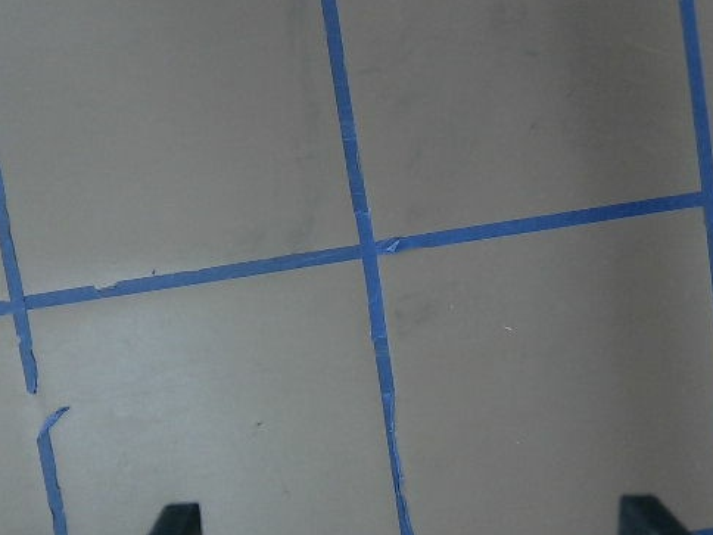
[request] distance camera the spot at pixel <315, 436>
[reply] Looks like 47.8 cm.
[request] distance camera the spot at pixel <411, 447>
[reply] Looks like 47.9 cm.
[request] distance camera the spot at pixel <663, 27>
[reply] Looks like 45.6 cm.
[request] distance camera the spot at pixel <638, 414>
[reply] Looks like 47.8 cm.
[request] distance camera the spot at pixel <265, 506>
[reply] Looks like 48.2 cm.
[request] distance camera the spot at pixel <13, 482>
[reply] Looks like 47.9 cm.
